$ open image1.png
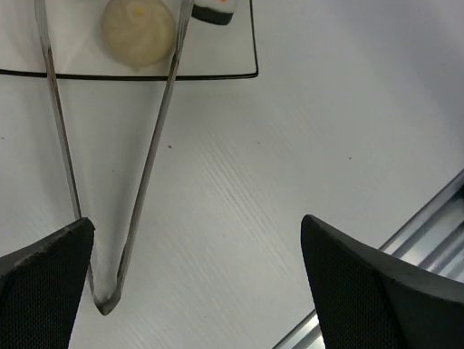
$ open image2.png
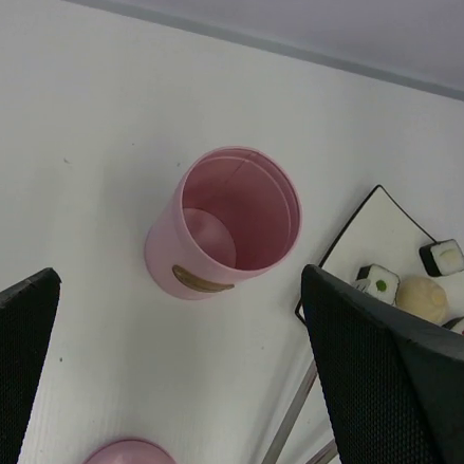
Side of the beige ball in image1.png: left.
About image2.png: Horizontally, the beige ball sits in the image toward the right.
